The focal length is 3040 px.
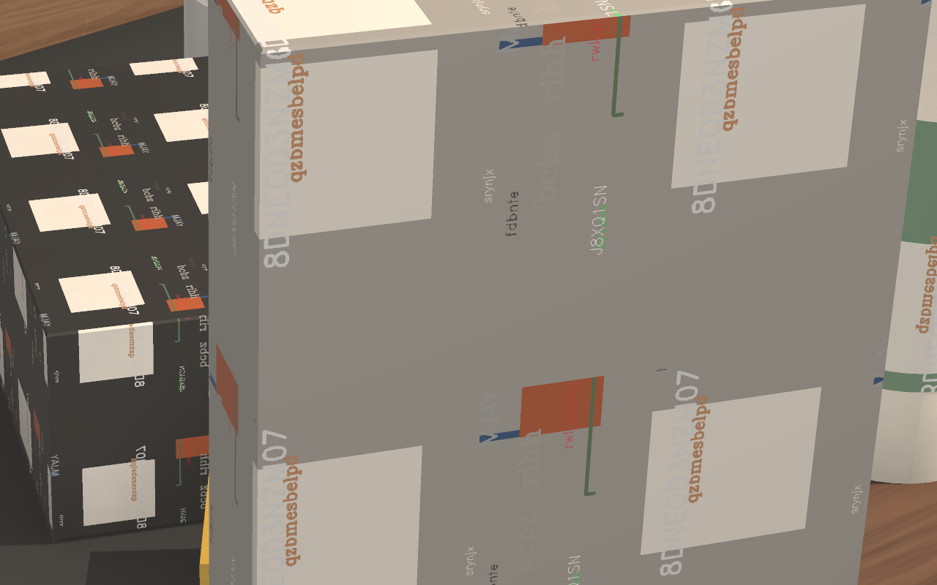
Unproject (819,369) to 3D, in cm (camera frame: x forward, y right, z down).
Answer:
(89.3, 10.3, 2.3)

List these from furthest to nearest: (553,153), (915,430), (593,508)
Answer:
(915,430) → (593,508) → (553,153)

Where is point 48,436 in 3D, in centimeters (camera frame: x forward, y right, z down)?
(105.5, -14.6, 5.0)

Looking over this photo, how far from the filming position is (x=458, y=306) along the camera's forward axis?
0.841m

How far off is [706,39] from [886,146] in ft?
0.233

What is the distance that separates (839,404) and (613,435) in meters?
0.072

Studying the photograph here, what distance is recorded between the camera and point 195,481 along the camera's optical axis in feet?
3.545

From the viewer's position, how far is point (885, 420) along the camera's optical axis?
1118 millimetres

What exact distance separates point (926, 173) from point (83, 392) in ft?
0.996

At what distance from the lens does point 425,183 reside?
32.19 inches

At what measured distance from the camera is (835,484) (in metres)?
0.917

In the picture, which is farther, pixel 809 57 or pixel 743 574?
pixel 743 574

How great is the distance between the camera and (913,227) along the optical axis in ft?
3.533

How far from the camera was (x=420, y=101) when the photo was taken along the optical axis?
0.805m

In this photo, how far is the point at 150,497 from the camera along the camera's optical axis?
107.8 cm

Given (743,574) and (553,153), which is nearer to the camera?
(553,153)

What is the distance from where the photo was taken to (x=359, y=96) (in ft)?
2.617

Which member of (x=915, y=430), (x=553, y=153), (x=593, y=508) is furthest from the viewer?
(x=915, y=430)

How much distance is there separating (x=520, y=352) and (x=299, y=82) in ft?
0.371

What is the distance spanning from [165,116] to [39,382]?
158mm

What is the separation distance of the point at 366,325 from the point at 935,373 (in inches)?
13.31

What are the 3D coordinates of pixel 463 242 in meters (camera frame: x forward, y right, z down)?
(0.831, -0.002, -0.014)
